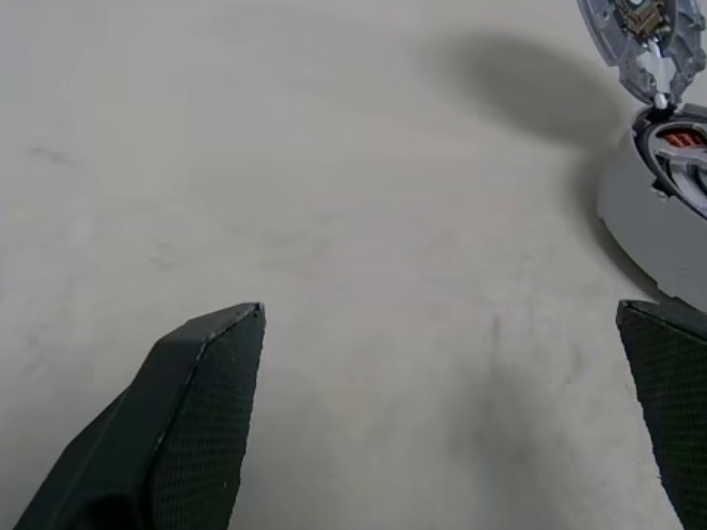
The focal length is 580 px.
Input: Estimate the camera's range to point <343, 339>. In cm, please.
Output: It's roughly 14.3 centimetres from the lens.
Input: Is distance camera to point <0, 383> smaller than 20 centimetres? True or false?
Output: True
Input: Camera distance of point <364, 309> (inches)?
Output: Around 5.9 inches.
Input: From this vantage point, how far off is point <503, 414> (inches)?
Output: Somewhere near 5.3 inches.
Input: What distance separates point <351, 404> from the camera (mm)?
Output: Estimated at 130 millimetres.
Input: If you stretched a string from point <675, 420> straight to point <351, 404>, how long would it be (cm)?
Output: approx 6.9 centimetres
